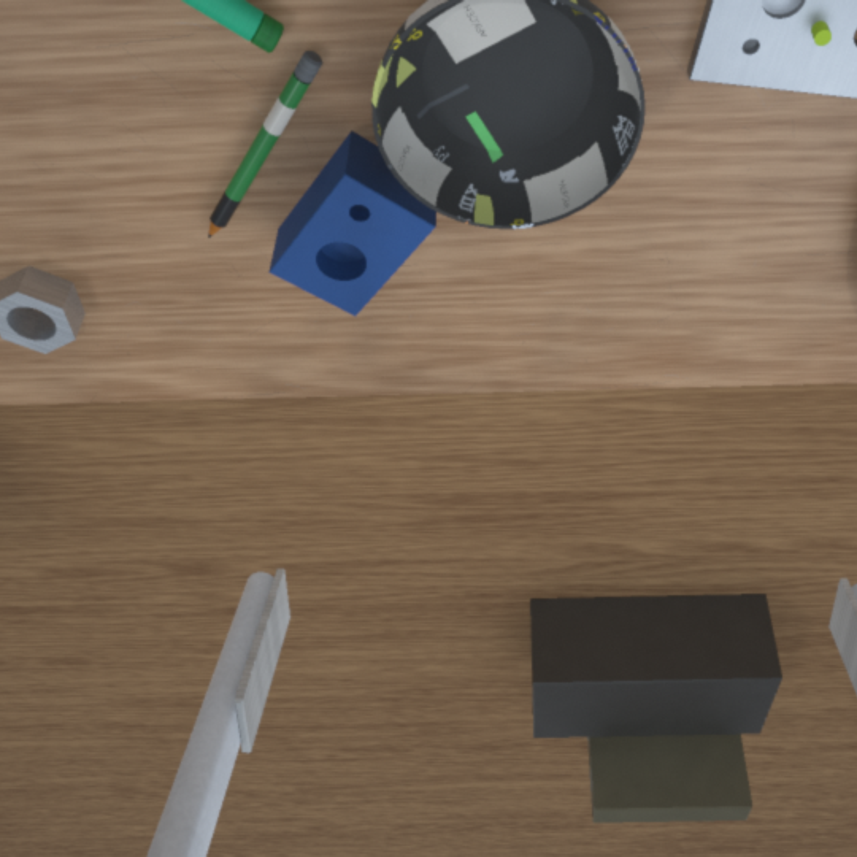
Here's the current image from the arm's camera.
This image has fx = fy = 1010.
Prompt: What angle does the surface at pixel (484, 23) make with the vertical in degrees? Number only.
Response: 90

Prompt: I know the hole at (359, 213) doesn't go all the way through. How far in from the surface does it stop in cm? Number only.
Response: 0.8

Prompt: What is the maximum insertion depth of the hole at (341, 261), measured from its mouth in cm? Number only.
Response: 1.3

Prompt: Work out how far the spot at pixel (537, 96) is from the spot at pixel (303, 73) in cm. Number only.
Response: 10.0

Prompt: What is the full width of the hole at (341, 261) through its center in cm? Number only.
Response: 2.4

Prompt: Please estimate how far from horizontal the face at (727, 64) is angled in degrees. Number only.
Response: 0

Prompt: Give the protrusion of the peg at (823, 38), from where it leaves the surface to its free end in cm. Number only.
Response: 0.7

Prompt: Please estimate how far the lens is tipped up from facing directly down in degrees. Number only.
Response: 50

